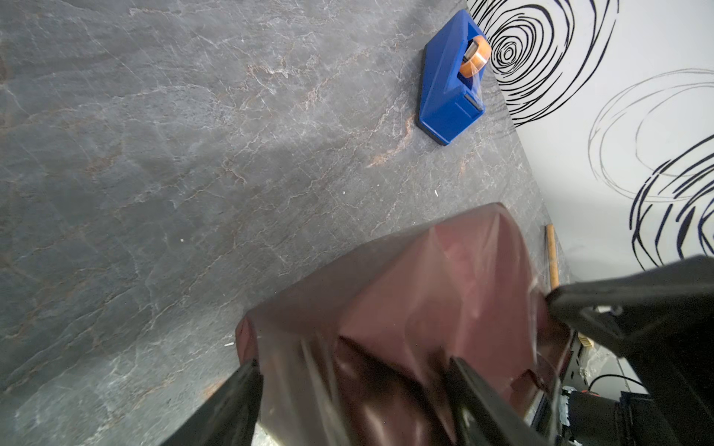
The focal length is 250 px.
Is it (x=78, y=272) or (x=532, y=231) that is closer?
(x=78, y=272)

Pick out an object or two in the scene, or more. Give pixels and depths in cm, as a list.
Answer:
- blue tape dispenser (450,89): 30.4 cm
- wooden stick (552,254): 47.2 cm

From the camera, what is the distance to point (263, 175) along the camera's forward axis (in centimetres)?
20.5

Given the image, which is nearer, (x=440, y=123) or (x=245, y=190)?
(x=245, y=190)

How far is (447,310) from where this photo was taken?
0.099m

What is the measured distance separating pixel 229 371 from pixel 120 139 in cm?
15.7

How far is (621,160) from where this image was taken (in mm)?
470

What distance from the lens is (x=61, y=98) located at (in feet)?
0.484

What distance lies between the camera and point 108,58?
16.4cm

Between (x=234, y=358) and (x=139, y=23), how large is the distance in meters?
0.231

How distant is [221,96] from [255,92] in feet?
0.094

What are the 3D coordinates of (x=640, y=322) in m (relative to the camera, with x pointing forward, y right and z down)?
(0.141, 0.163, 0.051)

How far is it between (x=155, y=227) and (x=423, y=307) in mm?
169

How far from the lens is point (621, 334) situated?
14.7cm

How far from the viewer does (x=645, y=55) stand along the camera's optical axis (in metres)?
0.417

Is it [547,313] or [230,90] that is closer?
[547,313]

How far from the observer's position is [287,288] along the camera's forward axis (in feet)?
0.623

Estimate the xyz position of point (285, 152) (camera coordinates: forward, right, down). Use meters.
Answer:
(0.220, -0.061, -0.061)
